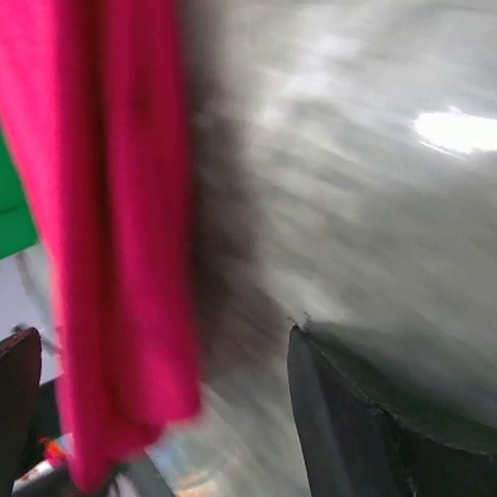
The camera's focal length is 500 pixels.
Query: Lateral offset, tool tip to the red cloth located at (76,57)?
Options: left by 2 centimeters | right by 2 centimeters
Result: left by 2 centimeters
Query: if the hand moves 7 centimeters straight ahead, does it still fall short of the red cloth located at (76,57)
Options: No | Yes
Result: No
